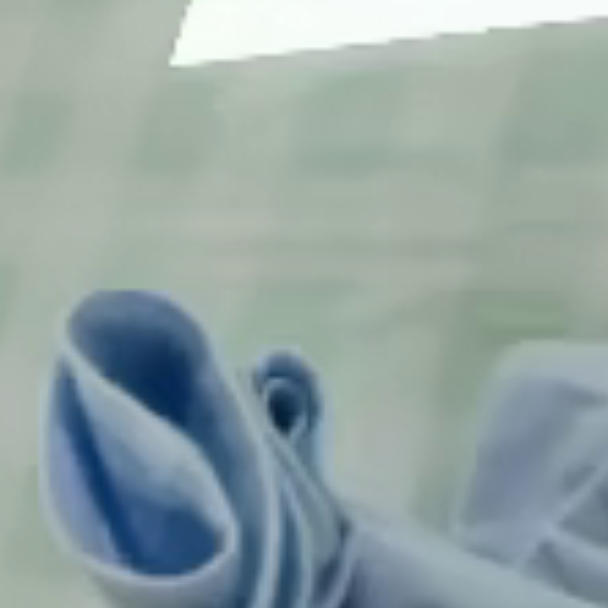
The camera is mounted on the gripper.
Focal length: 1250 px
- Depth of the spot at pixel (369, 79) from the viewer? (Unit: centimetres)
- 42.7 cm.
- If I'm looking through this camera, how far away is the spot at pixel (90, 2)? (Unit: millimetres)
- 541 mm.
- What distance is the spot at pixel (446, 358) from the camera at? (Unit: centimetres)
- 36.2 cm.
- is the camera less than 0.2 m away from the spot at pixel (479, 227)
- No.
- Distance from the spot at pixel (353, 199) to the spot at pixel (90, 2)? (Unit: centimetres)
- 19.4 cm.
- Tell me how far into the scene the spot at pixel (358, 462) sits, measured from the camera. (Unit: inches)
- 14.4 in.
